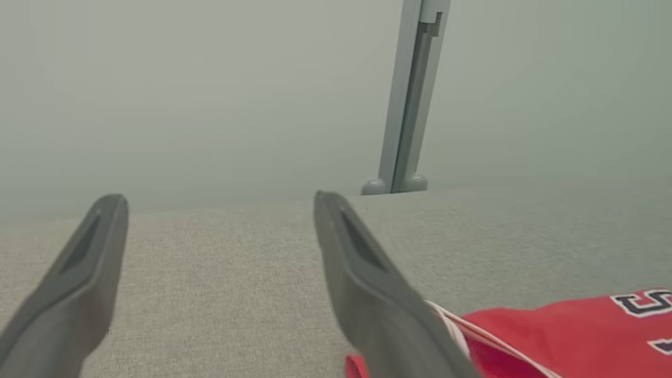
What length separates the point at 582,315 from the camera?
29.0cm

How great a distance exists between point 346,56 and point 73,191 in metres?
0.452

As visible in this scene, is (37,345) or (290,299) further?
(290,299)

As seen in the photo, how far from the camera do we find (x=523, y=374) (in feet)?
0.804

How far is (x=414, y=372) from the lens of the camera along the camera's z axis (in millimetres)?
69

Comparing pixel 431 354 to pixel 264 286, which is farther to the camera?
pixel 264 286

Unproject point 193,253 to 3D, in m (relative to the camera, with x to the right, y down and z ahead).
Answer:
(-0.111, 0.051, 0.356)

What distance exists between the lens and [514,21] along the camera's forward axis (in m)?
0.761

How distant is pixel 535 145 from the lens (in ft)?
2.909

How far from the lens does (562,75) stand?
0.832 m

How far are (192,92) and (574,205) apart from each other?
46.8 centimetres

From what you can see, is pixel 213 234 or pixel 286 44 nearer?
pixel 213 234

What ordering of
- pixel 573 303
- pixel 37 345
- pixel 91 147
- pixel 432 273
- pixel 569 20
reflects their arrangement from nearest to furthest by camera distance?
pixel 37 345, pixel 573 303, pixel 432 273, pixel 91 147, pixel 569 20

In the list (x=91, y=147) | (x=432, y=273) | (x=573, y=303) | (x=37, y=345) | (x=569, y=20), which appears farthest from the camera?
(x=569, y=20)

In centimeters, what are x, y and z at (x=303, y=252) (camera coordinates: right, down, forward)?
(-2.6, 4.9, 37.2)

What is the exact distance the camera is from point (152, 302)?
29.7 cm

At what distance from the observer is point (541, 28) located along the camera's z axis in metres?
0.780

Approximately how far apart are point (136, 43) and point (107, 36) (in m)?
0.038

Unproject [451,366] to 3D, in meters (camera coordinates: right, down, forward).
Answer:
(0.015, 0.024, 0.070)

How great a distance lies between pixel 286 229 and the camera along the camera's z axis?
0.402 m

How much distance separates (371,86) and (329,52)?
0.089 meters

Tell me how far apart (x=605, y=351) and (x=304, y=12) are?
526mm

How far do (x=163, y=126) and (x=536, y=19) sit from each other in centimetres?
58.2
